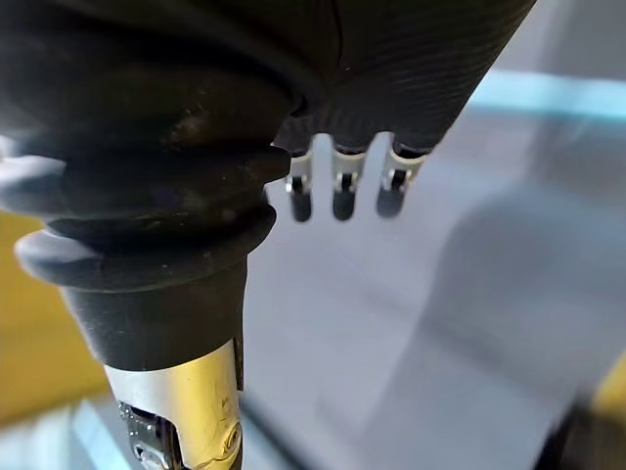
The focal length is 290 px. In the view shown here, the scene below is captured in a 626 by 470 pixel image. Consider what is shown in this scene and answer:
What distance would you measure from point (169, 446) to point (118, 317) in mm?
39

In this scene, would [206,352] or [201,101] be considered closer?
[201,101]

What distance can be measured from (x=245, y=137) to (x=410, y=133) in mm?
68

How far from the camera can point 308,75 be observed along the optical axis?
0.064m

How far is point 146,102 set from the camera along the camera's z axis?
0.148 feet

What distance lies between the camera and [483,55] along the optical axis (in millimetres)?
76

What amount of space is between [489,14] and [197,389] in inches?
4.41

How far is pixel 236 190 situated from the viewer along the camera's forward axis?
2.36 inches

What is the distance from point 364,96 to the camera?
3.39 inches

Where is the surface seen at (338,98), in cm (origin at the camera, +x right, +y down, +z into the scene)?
(1.0, -4.4, 8.7)

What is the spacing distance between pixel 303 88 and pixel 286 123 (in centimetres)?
3.6

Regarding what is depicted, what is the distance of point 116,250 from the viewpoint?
0.184 feet

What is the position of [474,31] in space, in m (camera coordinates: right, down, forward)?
(0.040, -0.051, 0.069)

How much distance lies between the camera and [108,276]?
0.054 meters

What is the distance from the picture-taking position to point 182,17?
0.041 meters

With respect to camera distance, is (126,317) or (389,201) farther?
(389,201)

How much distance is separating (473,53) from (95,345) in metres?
0.115

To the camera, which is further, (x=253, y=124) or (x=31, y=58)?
(x=253, y=124)

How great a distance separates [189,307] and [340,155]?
10.6 centimetres

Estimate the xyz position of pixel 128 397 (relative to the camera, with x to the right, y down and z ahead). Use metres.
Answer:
(-0.043, 0.037, 0.072)

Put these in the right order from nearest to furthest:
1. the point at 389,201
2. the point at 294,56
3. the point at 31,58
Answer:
the point at 31,58 → the point at 294,56 → the point at 389,201

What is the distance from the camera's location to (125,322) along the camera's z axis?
2.49 inches

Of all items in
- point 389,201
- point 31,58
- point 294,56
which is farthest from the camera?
point 389,201
